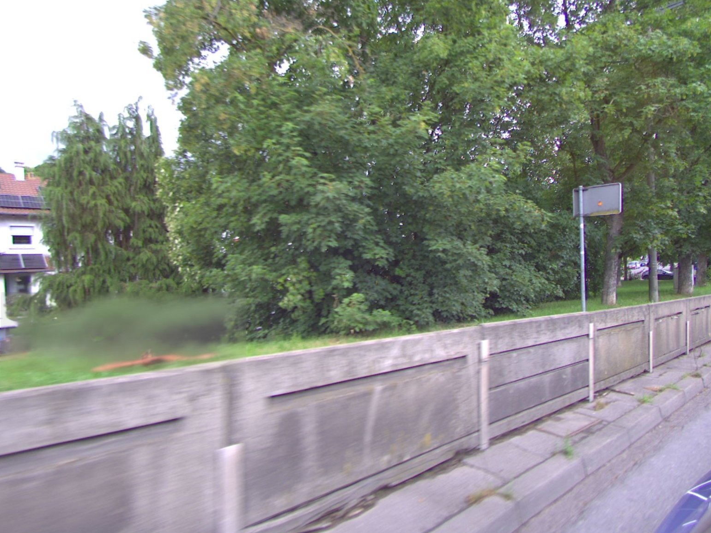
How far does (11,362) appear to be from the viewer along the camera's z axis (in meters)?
14.0

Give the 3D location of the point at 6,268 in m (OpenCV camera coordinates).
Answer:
(-19.16, 0.09, 24.32)

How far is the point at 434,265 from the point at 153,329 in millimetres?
9843

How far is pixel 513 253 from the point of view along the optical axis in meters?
12.9

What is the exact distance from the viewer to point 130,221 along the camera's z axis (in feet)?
60.6

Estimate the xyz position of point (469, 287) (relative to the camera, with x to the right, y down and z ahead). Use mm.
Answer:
(2225, 389, 9093)

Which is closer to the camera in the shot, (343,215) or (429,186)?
(343,215)

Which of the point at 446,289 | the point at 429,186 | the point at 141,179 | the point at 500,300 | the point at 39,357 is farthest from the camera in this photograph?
the point at 141,179

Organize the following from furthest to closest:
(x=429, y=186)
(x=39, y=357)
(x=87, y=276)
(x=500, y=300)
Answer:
(x=87, y=276) → (x=39, y=357) → (x=500, y=300) → (x=429, y=186)

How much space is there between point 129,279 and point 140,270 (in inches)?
27.1

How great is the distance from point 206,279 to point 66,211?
913 centimetres

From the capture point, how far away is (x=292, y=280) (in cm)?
789

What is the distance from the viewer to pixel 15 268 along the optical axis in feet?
80.8

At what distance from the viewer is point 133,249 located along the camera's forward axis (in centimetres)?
1828

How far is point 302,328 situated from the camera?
30.1ft

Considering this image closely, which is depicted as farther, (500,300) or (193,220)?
(500,300)

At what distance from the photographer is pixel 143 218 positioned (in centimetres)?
1829

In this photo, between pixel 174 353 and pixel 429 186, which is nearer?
pixel 429 186

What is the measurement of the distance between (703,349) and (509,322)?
3.18 m

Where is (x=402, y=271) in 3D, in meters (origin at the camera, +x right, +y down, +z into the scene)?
(0.91, 0.10, 8.92)

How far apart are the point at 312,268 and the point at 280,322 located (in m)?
2.57

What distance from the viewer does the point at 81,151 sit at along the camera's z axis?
15.9 m

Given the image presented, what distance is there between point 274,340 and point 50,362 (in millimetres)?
8434
